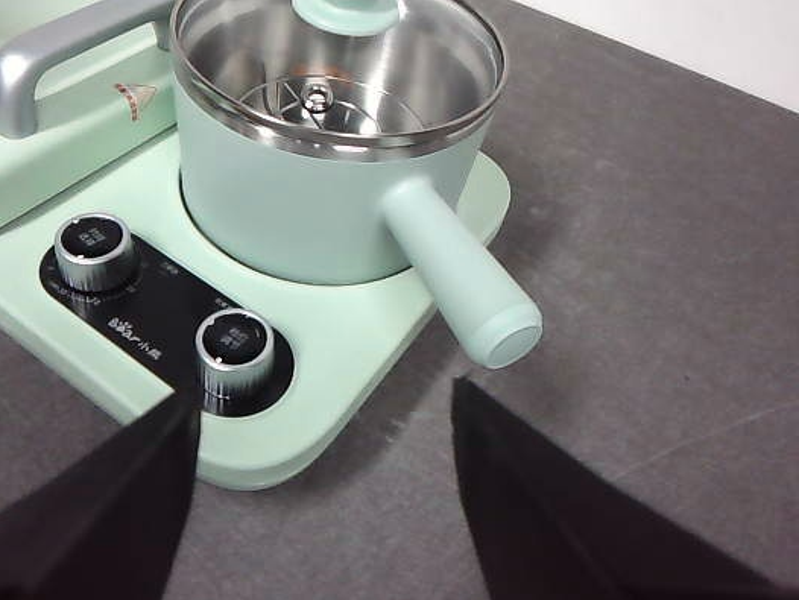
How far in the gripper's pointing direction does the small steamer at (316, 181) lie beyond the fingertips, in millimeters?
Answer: approximately 173 millimeters
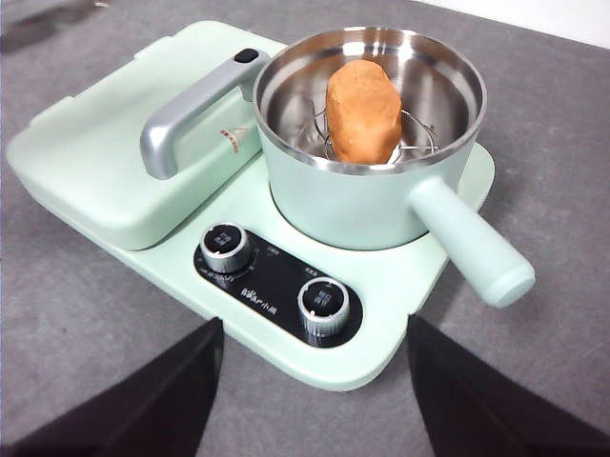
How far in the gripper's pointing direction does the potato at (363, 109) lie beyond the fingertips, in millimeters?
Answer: approximately 195 millimeters
